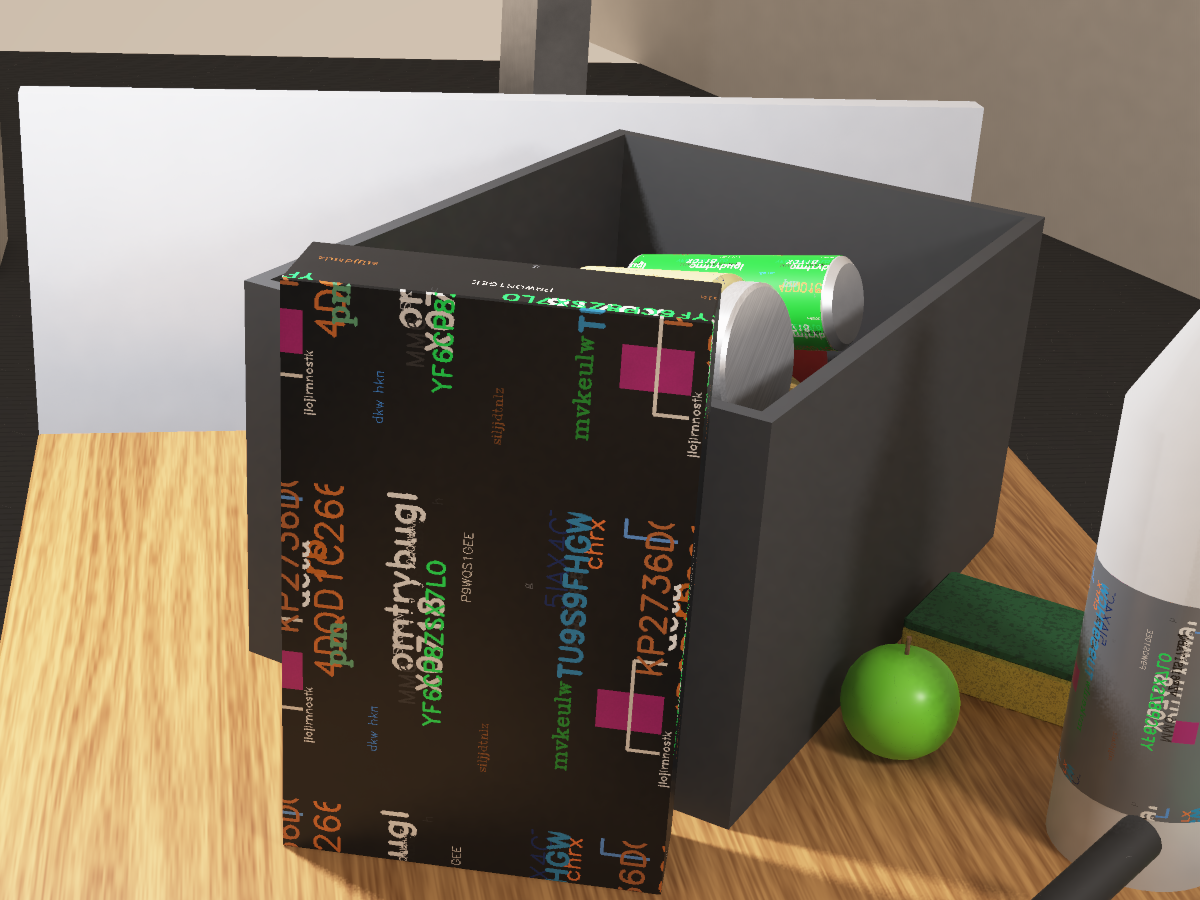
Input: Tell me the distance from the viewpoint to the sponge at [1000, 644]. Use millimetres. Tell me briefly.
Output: I'd say 1078 mm.
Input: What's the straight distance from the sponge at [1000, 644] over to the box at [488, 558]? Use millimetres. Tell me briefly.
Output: Approximately 359 mm.
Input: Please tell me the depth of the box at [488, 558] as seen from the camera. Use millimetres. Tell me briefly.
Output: It's roughly 851 mm from the lens.
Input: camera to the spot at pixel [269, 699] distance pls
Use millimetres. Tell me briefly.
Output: Around 1046 mm.
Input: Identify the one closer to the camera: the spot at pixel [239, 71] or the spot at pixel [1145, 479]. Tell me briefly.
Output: The spot at pixel [1145, 479], it seems.
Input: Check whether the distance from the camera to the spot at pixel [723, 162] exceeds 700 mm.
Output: Yes
